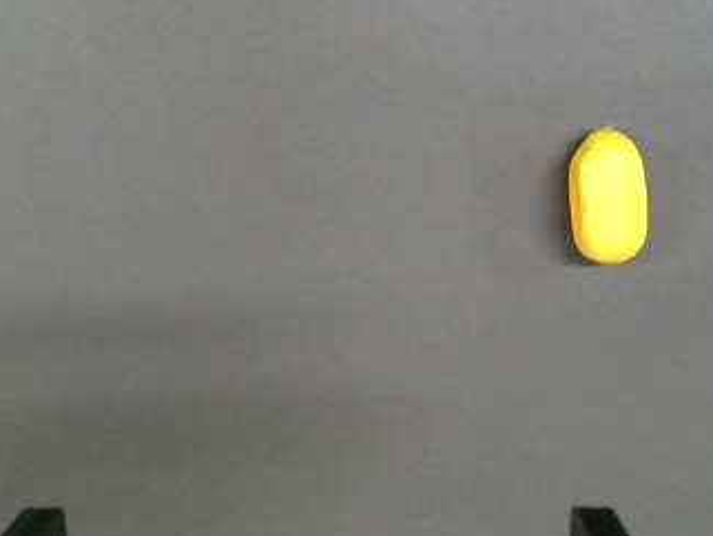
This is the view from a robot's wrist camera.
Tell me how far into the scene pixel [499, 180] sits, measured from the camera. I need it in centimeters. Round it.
56 cm
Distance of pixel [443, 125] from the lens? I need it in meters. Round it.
0.55 m
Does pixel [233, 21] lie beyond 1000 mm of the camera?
no
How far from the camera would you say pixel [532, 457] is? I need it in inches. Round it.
24 in
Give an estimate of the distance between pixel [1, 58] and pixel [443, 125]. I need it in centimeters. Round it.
29 cm
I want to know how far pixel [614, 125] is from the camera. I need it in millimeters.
554 mm
